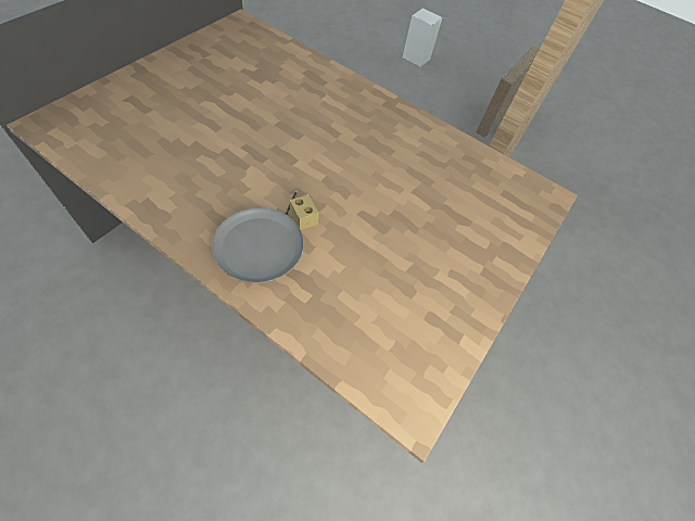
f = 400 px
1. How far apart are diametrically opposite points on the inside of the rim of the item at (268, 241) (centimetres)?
24.6
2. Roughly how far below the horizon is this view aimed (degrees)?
58
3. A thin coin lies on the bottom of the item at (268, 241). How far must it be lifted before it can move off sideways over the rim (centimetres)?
2.1
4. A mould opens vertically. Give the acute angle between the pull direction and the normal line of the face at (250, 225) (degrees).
1
